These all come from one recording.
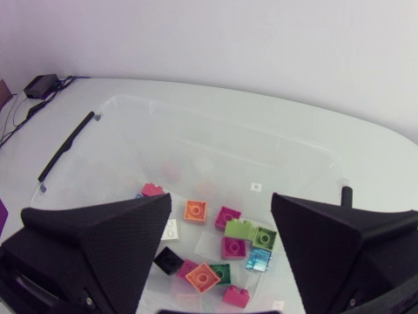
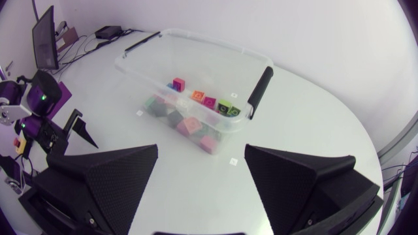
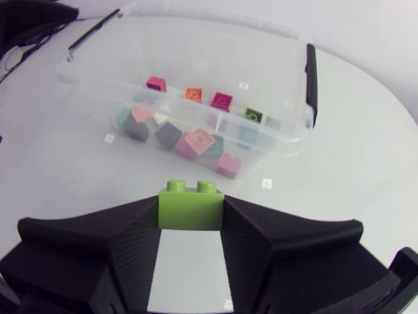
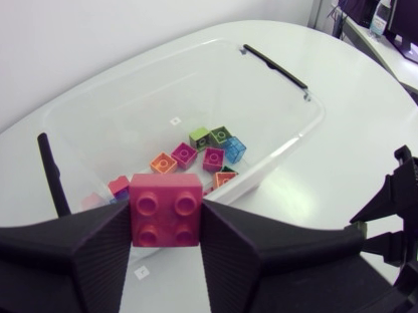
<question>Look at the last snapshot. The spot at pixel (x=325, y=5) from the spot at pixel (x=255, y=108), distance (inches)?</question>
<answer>29.2</answer>
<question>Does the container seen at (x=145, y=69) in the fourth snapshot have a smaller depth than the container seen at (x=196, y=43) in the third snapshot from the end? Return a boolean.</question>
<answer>true</answer>
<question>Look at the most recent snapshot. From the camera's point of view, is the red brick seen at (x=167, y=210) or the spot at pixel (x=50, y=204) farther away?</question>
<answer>spot at pixel (x=50, y=204)</answer>
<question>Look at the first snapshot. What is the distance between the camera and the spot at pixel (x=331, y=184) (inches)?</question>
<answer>6.0</answer>
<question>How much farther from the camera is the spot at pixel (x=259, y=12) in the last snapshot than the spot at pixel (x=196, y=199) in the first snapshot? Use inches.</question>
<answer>19.6</answer>
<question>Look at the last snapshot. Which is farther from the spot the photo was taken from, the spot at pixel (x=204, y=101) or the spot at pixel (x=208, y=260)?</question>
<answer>spot at pixel (x=204, y=101)</answer>
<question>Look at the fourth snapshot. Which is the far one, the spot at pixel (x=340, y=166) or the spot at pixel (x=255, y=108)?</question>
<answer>spot at pixel (x=340, y=166)</answer>
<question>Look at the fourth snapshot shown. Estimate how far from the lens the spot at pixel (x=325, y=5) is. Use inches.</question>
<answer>26.4</answer>
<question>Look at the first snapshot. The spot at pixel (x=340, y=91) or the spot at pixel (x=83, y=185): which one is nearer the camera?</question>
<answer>spot at pixel (x=83, y=185)</answer>
